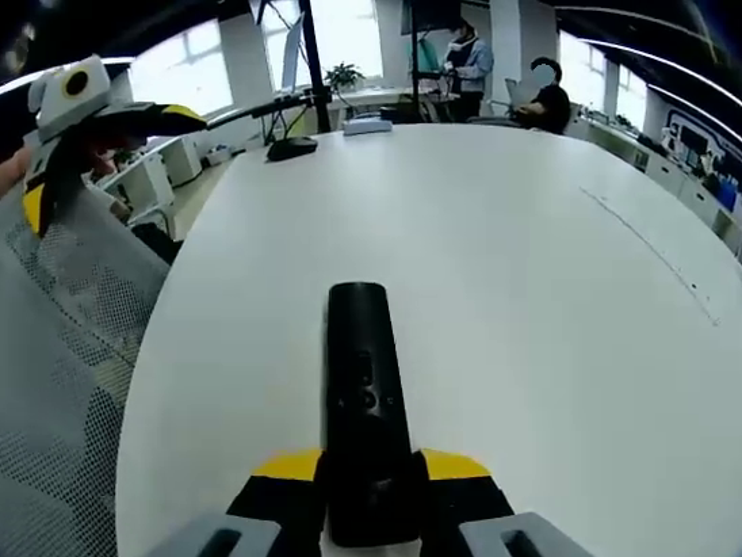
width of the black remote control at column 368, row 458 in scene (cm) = 3.5
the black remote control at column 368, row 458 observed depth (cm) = 10.8
